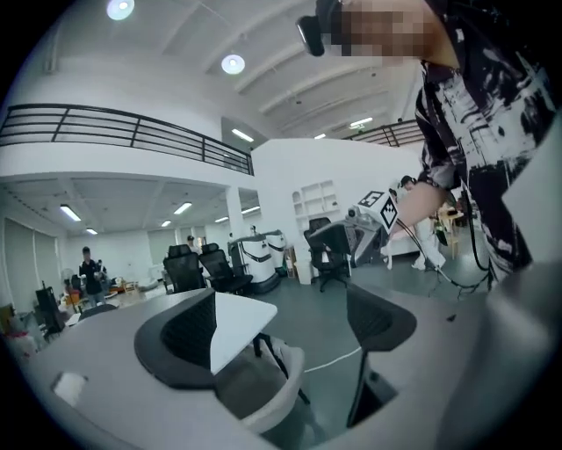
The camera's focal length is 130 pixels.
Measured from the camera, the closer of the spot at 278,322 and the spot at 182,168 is the spot at 278,322.
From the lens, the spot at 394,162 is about 222 centimetres away.
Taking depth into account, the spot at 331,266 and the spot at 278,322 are 109 centimetres apart.
